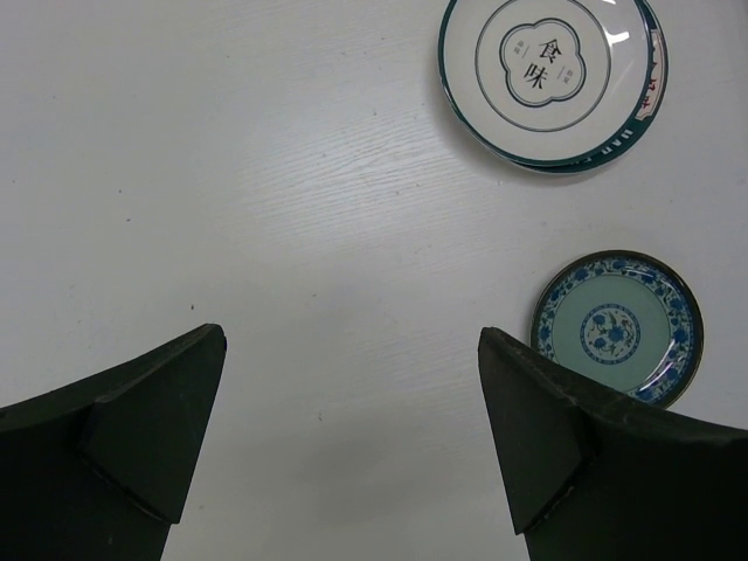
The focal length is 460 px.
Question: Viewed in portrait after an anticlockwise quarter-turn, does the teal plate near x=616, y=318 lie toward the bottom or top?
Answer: top

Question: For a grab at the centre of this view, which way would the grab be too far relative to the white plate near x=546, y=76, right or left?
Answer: left

